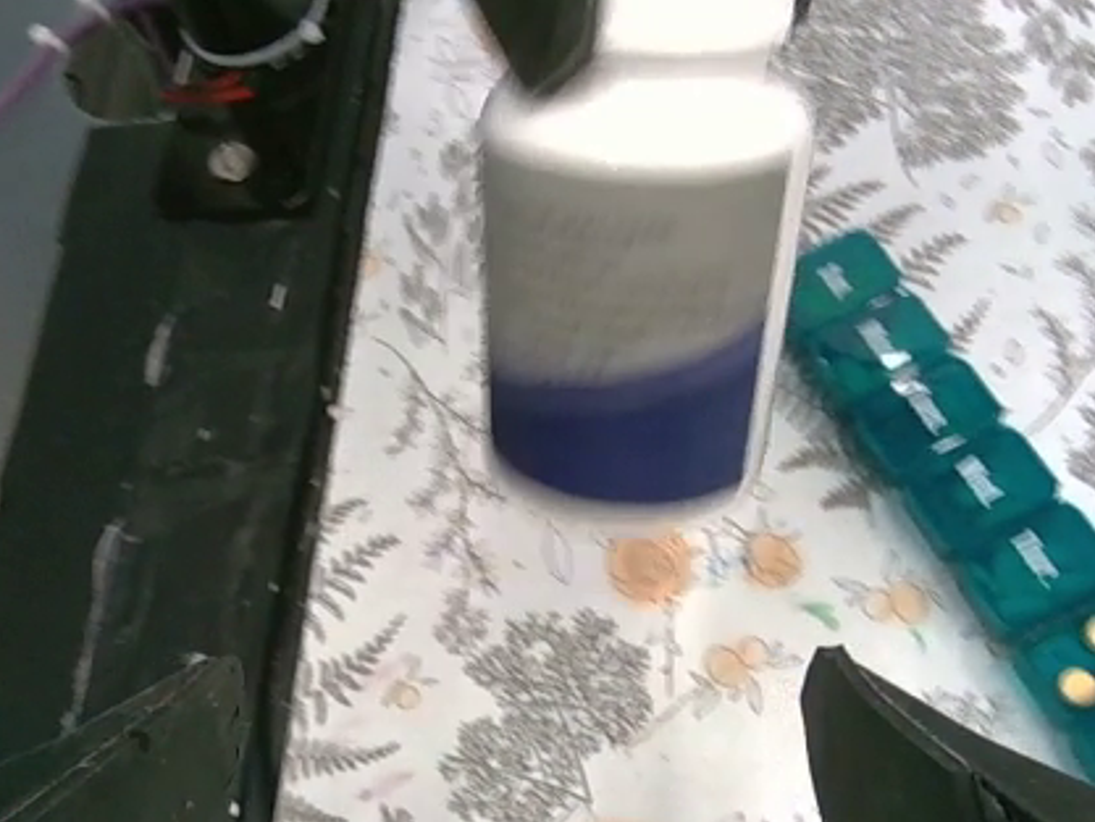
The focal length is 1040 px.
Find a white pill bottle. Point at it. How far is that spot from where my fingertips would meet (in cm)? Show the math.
Where the fingertips would meet: at (524, 683), depth: about 14.9 cm
White pill bottle: at (642, 190), depth: about 13.7 cm
Ahead = object depth - fingertip depth = 13.7 - 14.9 = -1.2 cm
Right of the fingertips: about 1.6 cm
Down from the fingertips: about -6.7 cm
Straight-line distance = sqrt(ahead^2 + right^2 + down^2) = sqrt((-1.2)^2 + 1.6^2 + (-6.7)^2) = 7.0 cm
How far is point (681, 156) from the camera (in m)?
0.135
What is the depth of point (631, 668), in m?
0.327
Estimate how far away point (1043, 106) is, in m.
0.386
